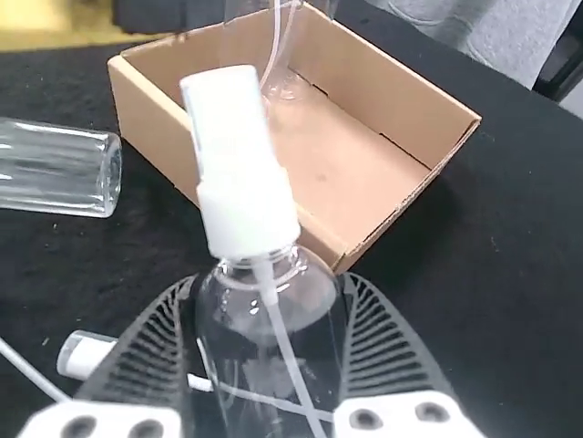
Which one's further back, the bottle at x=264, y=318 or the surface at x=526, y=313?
the surface at x=526, y=313

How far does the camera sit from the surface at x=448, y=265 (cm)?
The depth is 24.4 cm.

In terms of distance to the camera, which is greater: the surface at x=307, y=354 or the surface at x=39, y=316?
The surface at x=39, y=316 sits farther back.

